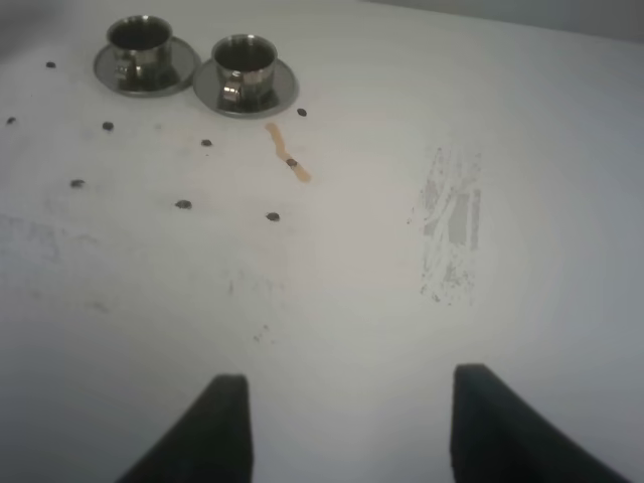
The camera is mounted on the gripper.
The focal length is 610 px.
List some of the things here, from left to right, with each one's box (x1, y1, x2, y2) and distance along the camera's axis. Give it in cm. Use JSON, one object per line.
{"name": "metal saucer", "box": [95, 37, 200, 98], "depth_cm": 60.2}
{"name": "metal cup", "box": [107, 15, 173, 80], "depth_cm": 58.3}
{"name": "metal saucer", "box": [193, 59, 299, 119], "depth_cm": 58.3}
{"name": "metal cup", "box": [212, 34, 278, 104], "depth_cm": 58.4}

